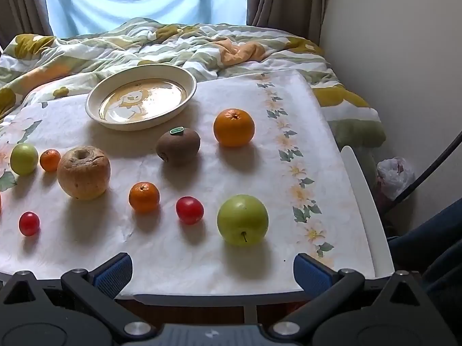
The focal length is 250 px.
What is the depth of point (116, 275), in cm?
10.8
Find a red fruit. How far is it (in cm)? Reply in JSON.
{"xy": [189, 209], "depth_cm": 27.2}
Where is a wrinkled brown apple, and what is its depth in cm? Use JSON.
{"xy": [84, 171], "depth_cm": 26.3}
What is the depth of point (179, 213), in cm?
27.5
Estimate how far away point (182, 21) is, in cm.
130.7
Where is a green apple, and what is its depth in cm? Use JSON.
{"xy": [242, 217], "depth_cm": 24.3}
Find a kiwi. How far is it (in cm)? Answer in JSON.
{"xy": [178, 145], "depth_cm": 30.8}
